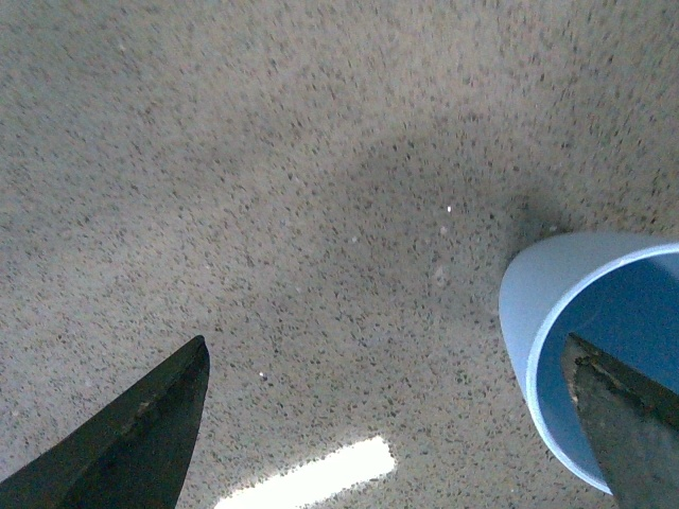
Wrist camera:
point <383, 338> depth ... 238mm.
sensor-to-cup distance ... 119mm.
